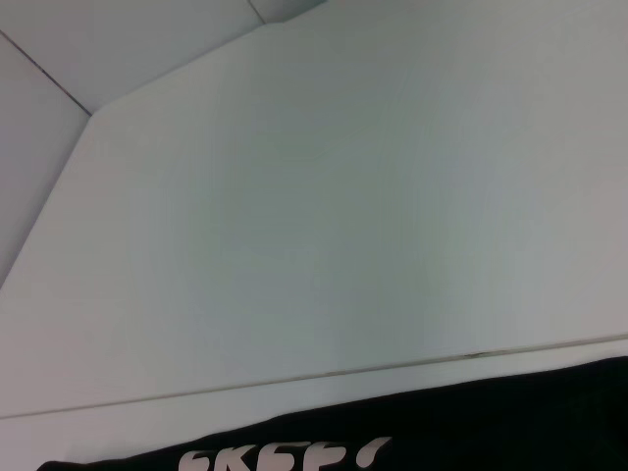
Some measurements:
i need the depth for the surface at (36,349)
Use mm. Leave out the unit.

712

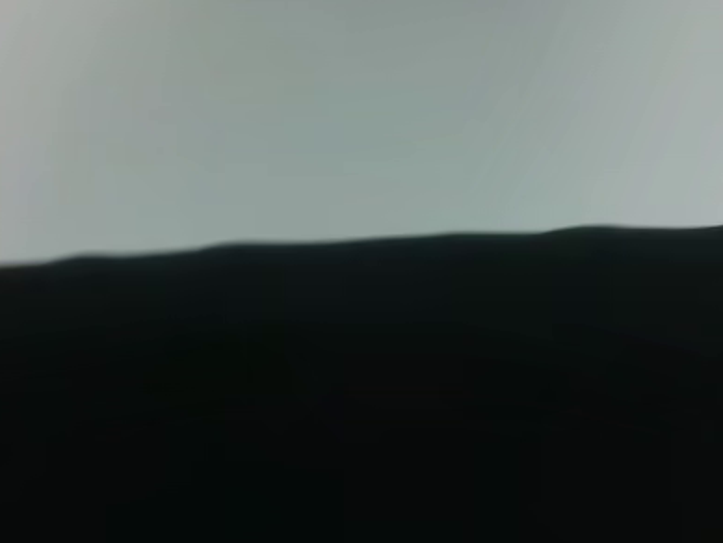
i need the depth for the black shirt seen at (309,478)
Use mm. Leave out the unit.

373

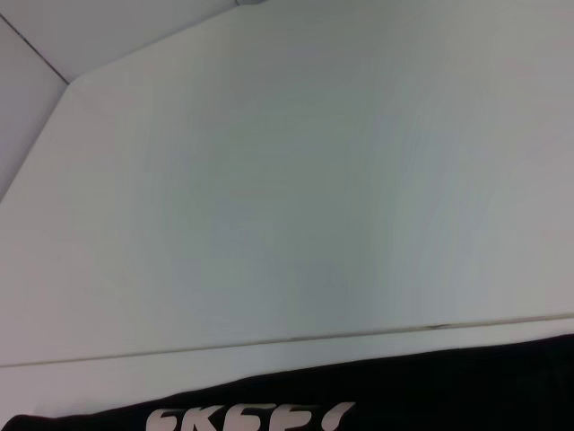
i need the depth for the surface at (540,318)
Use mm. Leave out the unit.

345

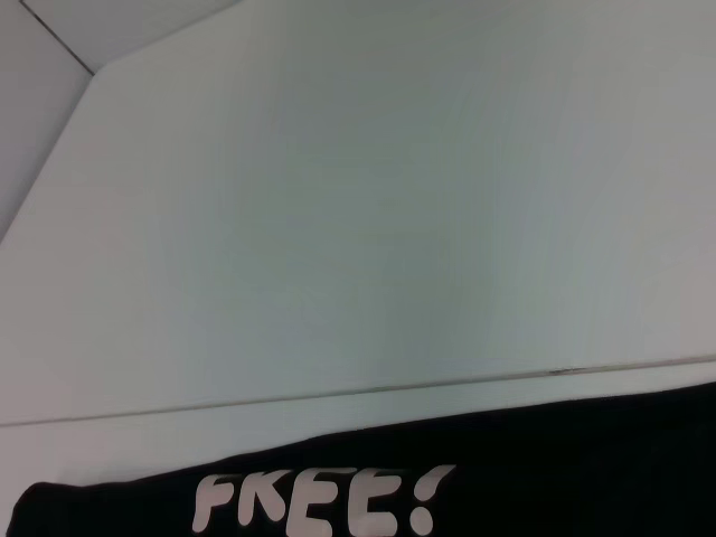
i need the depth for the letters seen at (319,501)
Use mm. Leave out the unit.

368

